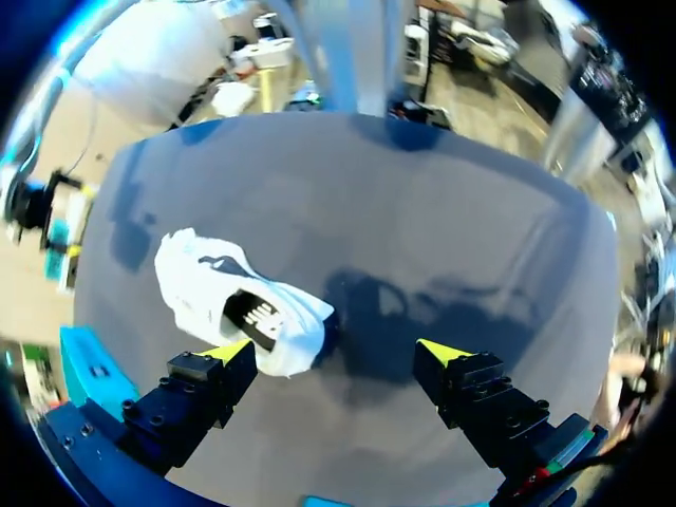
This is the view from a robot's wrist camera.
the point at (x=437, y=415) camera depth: 216mm
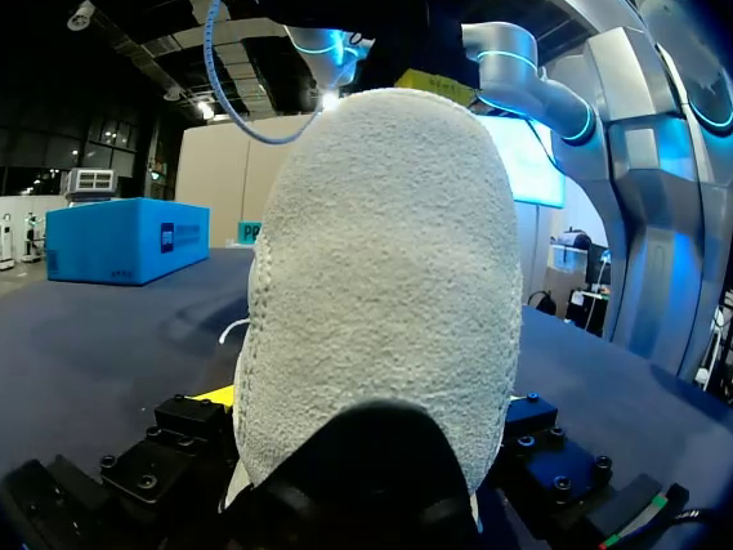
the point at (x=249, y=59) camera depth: 3419mm
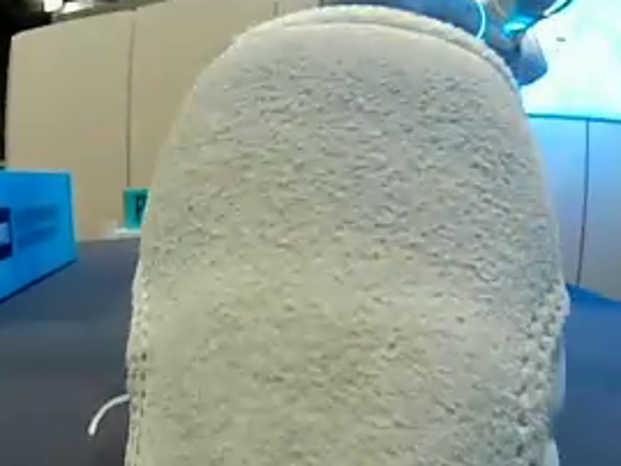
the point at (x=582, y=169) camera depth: 2215mm
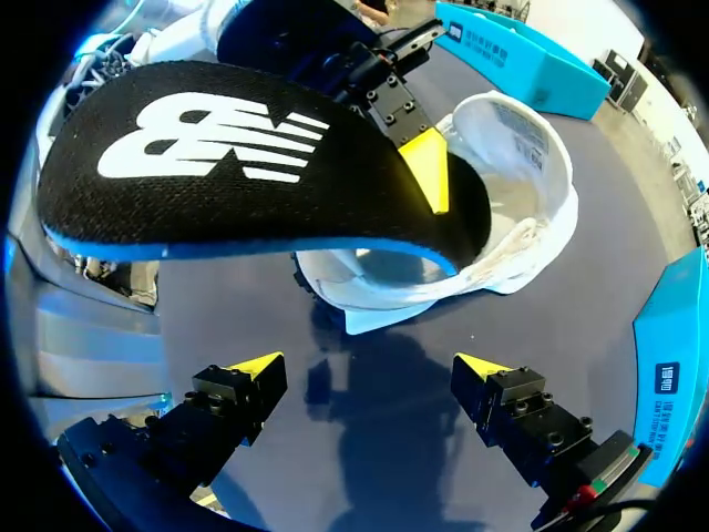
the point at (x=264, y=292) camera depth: 216mm
